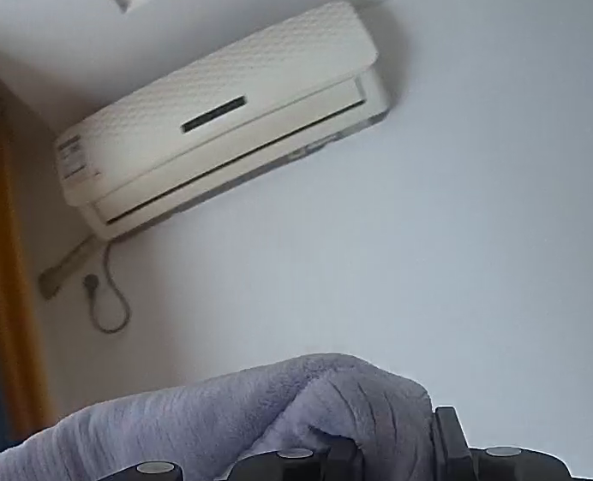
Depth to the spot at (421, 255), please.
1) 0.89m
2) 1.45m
2
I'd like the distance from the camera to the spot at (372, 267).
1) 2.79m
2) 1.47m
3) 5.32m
2
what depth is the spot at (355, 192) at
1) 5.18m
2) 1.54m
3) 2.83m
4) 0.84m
2
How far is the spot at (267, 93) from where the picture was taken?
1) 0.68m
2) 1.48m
2
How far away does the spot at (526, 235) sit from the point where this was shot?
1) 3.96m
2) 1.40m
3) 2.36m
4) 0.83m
2
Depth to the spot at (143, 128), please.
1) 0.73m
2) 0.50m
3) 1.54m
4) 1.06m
3
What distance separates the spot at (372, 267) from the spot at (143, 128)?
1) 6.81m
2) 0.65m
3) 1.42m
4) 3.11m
2
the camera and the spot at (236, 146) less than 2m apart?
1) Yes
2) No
1
